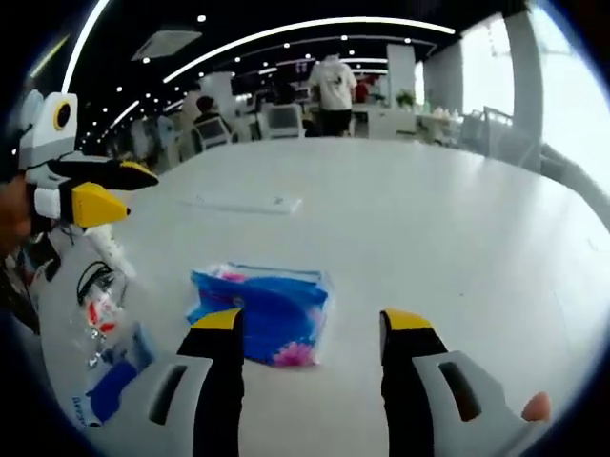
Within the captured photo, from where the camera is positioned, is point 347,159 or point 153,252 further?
point 347,159

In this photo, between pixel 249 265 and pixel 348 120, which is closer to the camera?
pixel 249 265

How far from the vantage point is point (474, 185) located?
1.236ft

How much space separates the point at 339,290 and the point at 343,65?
2570 mm

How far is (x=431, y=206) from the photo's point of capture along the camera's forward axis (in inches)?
12.35

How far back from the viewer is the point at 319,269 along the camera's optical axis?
22.6 cm

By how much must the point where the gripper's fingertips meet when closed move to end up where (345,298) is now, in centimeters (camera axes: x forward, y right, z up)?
(6.3, 2.5, -1.9)

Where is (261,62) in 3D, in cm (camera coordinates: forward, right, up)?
(371.6, -118.0, 402.7)

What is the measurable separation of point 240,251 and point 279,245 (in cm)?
5.5

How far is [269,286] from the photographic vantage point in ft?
0.567

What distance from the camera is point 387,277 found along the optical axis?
20.5 centimetres

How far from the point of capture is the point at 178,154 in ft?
10.737

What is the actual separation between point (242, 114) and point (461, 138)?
136.61 inches

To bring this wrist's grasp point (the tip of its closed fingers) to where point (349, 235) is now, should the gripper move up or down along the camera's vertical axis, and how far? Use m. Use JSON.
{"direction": "up", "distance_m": 0.040}

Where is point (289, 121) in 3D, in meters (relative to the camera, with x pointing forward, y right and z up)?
(2.148, -0.234, 1.212)

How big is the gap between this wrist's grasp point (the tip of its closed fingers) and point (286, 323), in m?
0.052

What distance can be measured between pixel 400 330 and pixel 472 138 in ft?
7.675

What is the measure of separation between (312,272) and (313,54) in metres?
5.368

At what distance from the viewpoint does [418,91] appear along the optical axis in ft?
12.412

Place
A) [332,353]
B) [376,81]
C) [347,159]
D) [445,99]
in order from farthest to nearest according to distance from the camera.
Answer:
[376,81] > [445,99] > [347,159] > [332,353]

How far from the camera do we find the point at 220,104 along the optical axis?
11.640 feet

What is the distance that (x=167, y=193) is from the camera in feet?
1.663

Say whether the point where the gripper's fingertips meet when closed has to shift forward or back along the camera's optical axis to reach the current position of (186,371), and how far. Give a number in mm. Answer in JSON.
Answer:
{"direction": "back", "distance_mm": 84}

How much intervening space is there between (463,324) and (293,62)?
3.255 m

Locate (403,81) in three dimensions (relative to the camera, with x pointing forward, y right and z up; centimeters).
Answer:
(373.0, 237.0, 360.6)

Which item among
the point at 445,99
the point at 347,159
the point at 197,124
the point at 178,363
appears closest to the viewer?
the point at 178,363
